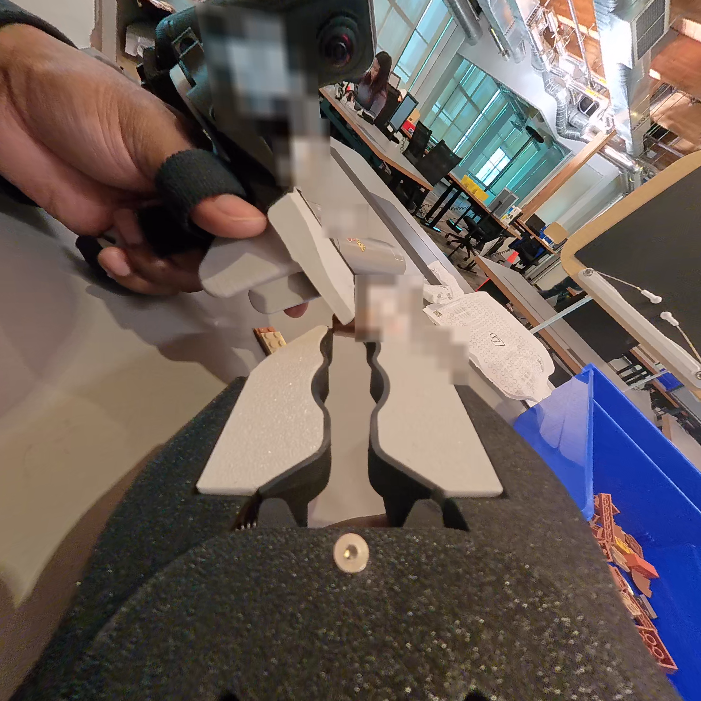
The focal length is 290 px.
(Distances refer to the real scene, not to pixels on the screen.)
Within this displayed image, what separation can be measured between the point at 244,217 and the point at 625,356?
4.54 meters

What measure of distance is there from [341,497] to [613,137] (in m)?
7.46

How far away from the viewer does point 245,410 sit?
3.22 inches

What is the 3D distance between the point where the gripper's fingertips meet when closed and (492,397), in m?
0.30

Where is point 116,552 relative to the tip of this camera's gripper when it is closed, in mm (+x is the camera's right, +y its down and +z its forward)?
(-41, 46, -92)

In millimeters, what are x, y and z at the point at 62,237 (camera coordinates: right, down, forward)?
(-175, -69, 179)

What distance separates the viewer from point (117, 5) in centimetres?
34.4

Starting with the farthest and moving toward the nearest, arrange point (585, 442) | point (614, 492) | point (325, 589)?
point (614, 492) > point (585, 442) > point (325, 589)

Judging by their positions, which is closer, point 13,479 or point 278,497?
point 278,497

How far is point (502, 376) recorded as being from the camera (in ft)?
1.28

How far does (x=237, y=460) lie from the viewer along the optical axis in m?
0.07

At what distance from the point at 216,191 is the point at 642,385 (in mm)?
4283

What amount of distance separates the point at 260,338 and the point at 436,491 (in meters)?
0.18

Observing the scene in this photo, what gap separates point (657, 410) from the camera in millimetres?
3159

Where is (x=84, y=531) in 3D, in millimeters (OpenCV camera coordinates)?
(-100, 68, 111)

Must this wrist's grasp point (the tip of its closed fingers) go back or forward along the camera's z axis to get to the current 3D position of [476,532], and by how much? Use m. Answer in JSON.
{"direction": "back", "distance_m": 0.088}

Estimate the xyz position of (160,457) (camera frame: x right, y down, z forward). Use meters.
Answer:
(-0.044, 0.025, 0.069)

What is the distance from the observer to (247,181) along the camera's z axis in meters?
0.12

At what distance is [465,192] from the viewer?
4159mm

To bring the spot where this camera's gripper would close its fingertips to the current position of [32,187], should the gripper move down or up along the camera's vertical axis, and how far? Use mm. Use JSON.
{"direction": "up", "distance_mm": 68}

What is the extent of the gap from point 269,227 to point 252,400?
3.08 inches

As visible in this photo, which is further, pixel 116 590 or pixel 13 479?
pixel 13 479

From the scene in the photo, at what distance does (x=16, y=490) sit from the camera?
4.24 inches

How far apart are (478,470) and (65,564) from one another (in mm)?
143

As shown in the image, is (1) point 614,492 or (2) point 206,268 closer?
(2) point 206,268

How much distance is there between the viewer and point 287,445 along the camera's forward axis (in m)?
0.07

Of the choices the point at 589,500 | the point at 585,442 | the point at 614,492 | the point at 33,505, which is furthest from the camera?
the point at 614,492
